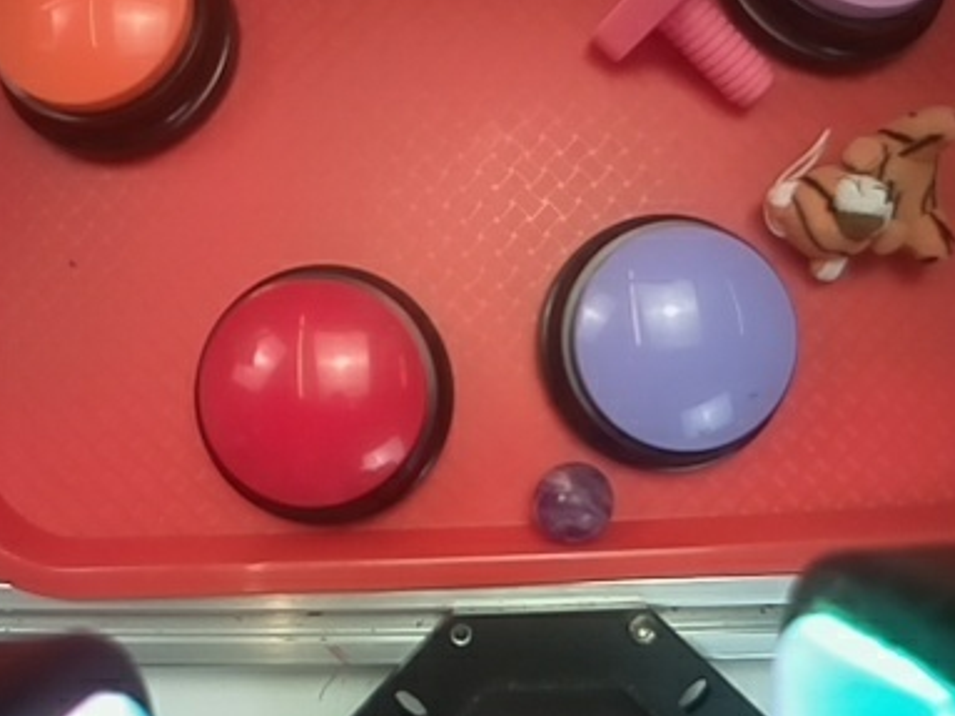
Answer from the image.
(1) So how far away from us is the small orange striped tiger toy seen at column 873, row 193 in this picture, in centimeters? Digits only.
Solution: 26.1
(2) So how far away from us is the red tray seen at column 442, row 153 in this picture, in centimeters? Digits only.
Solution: 29.7
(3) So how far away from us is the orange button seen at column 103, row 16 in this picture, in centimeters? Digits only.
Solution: 26.5
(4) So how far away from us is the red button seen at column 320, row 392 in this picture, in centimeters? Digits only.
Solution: 25.3
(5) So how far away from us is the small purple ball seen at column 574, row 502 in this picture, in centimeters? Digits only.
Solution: 27.4
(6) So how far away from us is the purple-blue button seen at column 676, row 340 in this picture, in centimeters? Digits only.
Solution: 26.1
